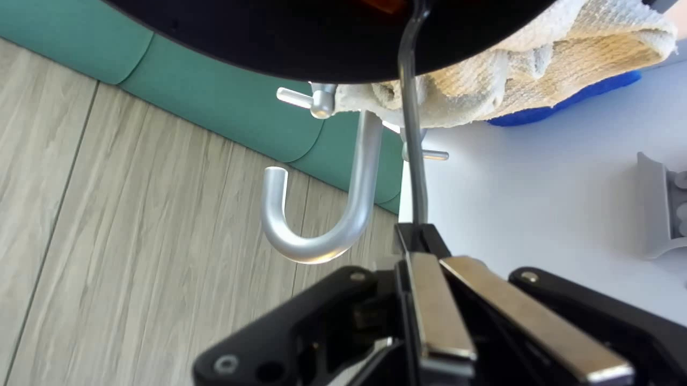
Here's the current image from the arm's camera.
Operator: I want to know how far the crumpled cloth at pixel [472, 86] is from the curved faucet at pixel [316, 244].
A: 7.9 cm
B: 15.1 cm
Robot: B
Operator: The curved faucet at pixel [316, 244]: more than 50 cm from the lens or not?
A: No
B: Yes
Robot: A
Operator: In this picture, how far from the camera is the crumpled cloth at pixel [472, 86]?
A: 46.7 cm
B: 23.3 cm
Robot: B
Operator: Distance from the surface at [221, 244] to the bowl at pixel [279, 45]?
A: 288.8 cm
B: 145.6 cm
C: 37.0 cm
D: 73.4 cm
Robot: B
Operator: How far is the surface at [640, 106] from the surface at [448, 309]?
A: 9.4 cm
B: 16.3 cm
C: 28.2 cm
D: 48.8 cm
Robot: C
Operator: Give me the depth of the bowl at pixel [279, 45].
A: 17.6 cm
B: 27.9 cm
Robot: A
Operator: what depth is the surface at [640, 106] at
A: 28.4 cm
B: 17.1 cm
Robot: A
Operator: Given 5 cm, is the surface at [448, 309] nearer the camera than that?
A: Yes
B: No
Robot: B
